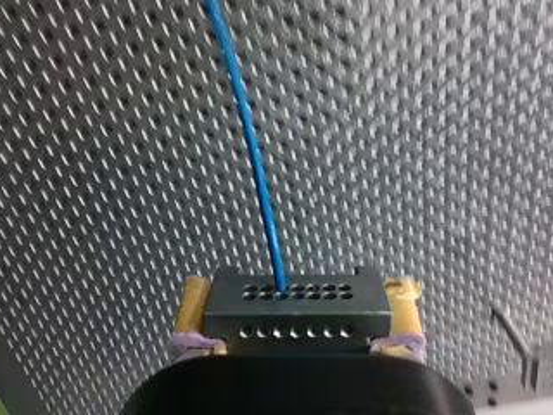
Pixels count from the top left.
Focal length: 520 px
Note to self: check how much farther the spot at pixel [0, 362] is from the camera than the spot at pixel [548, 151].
0.094 m
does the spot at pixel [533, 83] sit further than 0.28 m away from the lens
Yes
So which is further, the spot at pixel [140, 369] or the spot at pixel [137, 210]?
The spot at pixel [140, 369]
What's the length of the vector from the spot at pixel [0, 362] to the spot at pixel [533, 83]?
0.578 m
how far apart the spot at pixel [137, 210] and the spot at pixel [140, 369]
0.196 m
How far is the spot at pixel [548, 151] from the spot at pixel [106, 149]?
0.387 m
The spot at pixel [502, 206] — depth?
0.495 m
